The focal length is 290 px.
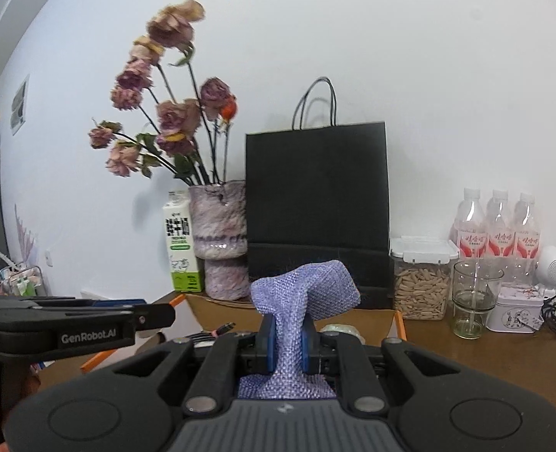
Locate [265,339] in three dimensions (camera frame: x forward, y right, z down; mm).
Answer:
(99, -5, 41)

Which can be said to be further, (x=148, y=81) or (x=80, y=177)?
(x=80, y=177)

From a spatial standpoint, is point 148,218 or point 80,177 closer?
point 148,218

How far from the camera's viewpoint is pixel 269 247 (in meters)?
0.516

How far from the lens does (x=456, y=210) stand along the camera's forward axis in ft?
1.555

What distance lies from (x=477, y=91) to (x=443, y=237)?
30.5 cm

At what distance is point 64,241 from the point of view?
1.069 m

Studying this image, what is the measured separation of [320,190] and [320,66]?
11.02 inches

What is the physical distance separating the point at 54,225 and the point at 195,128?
3.789 ft

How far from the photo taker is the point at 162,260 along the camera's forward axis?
800 millimetres

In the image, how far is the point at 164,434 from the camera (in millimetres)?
41

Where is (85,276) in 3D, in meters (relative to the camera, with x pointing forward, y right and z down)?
(1.036, -0.848, 0.198)

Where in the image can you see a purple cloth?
[305,287]

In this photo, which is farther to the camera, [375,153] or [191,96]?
[191,96]

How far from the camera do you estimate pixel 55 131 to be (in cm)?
97.5

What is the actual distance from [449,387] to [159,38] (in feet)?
1.546

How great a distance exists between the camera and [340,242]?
1.516 feet

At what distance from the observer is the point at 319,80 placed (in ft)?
1.678
